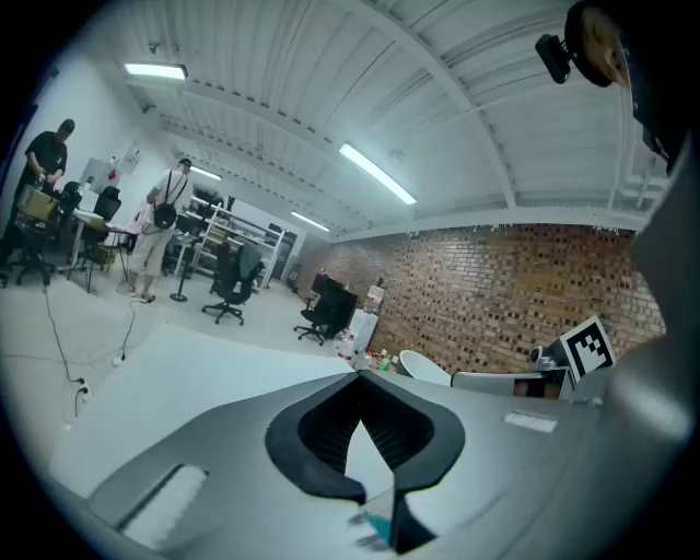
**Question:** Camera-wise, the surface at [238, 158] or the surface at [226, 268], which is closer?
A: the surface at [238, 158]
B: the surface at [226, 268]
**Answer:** B

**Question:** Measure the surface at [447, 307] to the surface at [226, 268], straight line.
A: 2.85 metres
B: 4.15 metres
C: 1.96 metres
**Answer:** A

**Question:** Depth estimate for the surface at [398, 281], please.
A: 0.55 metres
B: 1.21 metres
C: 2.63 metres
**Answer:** C

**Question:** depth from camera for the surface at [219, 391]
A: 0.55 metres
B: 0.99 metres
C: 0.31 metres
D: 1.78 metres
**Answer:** C

